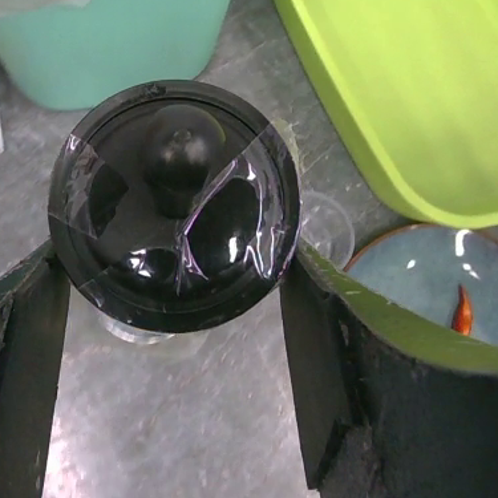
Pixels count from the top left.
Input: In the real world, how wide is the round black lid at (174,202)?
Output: 6.0 centimeters
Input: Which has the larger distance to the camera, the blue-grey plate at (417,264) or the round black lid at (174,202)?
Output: the blue-grey plate
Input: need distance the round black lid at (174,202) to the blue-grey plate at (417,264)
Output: 37.1 centimeters
